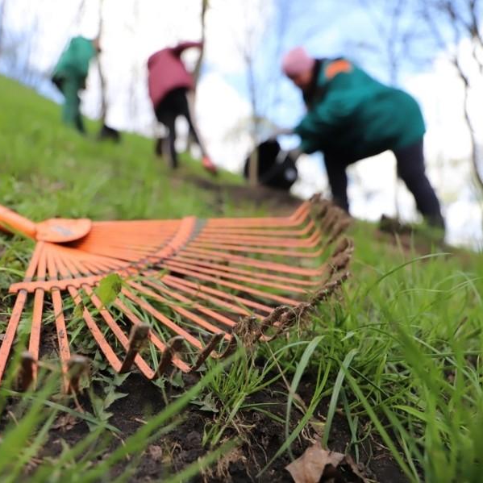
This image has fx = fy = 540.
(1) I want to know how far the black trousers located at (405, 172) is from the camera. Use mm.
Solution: About 3003 mm from the camera.
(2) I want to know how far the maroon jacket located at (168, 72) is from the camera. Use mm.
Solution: About 4047 mm from the camera.
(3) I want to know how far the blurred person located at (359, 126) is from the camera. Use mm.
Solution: About 3001 mm from the camera.
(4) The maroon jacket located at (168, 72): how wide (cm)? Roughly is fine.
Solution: I'd estimate 55 cm.
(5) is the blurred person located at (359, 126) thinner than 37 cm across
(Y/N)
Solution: N
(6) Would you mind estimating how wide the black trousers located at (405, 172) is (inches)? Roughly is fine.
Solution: 17 in, roughly.
